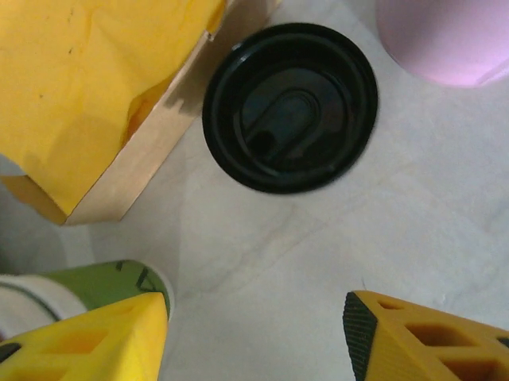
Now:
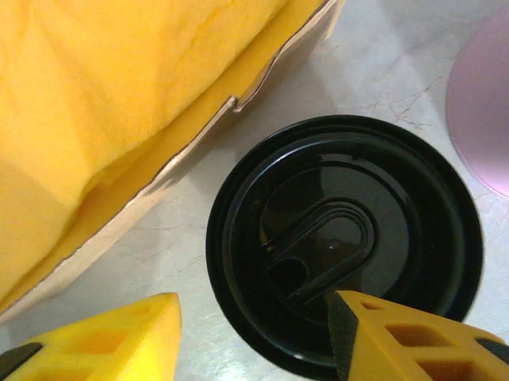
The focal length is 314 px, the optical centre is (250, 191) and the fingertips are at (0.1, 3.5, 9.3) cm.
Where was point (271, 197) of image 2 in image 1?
[248, 98]
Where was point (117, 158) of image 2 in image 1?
[147, 89]
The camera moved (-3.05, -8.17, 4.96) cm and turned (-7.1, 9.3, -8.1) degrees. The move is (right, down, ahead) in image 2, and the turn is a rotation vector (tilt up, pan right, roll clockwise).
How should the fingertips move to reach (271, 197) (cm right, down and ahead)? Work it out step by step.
In image 1: (248, 98)
Lens distortion: small
Corrected for the turn = (248, 98) rotated by (7.1, -9.3, 8.1) degrees = (212, 50)
Parallax in y = 50 - 197 = -147 px
Pixels from centre = 50 - 191 = -141 px
Depth = (focal length * move down - pixels from centre * move ahead) / parallax = (314 * (-8.17) - (-141) * 4.96) / (-147) = (-2565.38 - (-699.36)) / (-147) = -1866.02 / (-147) = 12.7 cm
Right of the camera = (x - centre x) * depth / focal length = (271 - 250) * 12.7 / 314 = 0.8 cm
Down from the camera = (y - centre y) * depth / focal length = (197 - 191) * 12.7 / 314 = 0.2 cm
From the fingertips = (right, down, depth) - fingertips = (0.8, 0.2, 12.7) - (0.1, 3.5, 9.3) = (0.7, -3.3, 3.4) cm
Between the fingers? no
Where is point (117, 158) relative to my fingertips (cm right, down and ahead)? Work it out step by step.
In image 1: (147, 89)
Lens distortion: small
Corrected for the turn = (147, 89) rotated by (7.1, -9.3, 8.1) degrees = (100, 16)
Parallax in y = 16 - 158 = -142 px
Pixels from centre = 16 - 191 = -175 px
Depth = (focal length * move down - pixels from centre * move ahead) / parallax = (314 * (-8.17) - (-175) * 4.96) / (-142) = (-2565.38 - (-868)) / (-142) = -1697.38 / (-142) = 12.0 cm
Right of the camera = (x - centre x) * depth / focal length = (117 - 250) * 12.0 / 314 = -5.1 cm
Down from the camera = (y - centre y) * depth / focal length = (158 - 191) * 12.0 / 314 = -1.3 cm
From the fingertips = (right, down, depth) - fingertips = (-5.1, -1.3, 12.0) - (0.1, 3.5, 9.3) = (-5.2, -4.8, 2.7) cm
Between the fingers? no
